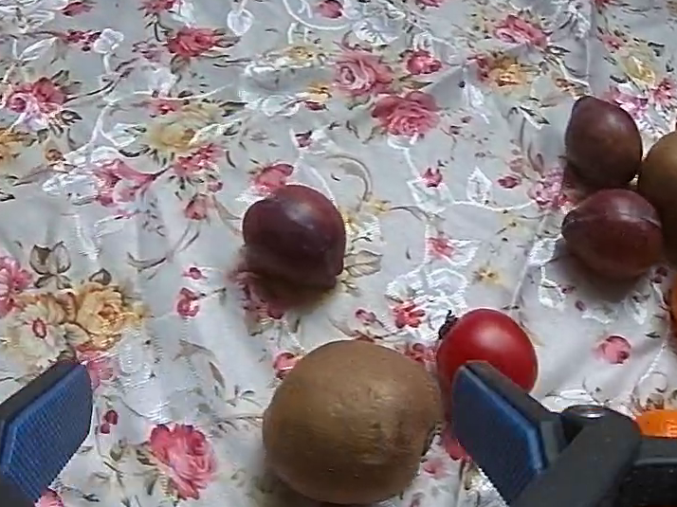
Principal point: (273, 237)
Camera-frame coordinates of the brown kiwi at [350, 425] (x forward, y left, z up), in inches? [7.7, -0.8, -2.5]
